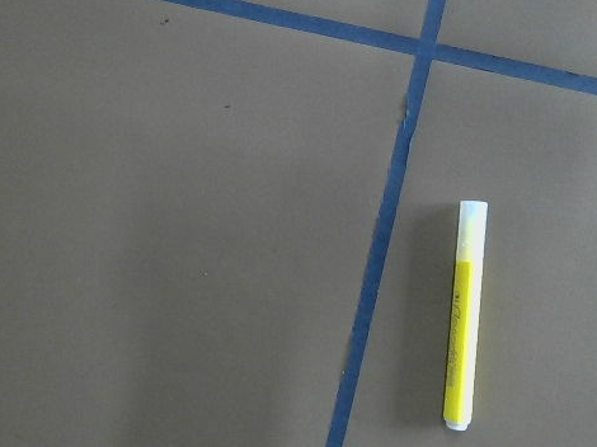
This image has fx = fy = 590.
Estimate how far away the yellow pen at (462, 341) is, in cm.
34.2
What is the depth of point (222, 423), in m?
0.356
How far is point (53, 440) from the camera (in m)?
0.358
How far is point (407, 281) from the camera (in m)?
0.355
